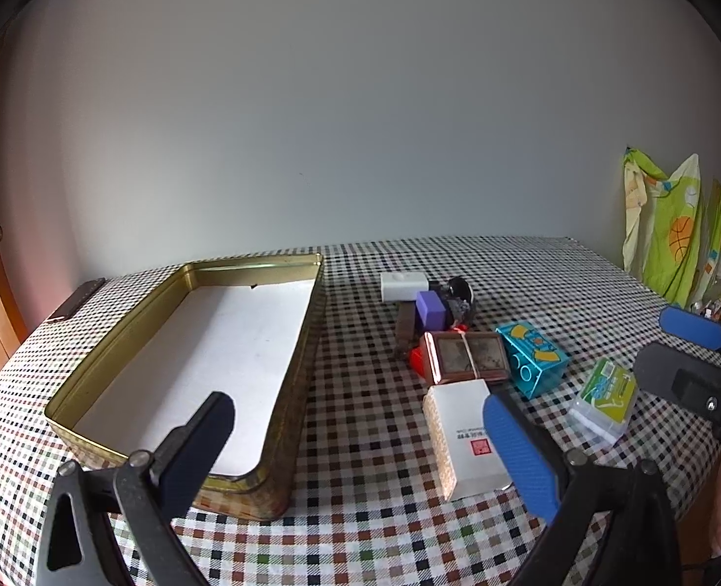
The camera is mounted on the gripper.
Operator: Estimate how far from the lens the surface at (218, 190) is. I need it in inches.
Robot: Somewhere near 18.4 inches.
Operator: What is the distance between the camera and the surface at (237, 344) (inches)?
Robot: Approximately 11.1 inches.
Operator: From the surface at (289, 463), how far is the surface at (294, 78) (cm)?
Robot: Around 51.0 centimetres, point to point.
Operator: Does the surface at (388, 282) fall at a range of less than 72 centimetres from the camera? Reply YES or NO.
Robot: YES
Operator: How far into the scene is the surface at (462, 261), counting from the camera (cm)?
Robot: The depth is 47.0 centimetres.
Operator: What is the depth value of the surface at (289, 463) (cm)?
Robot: Maybe 15.4 centimetres.
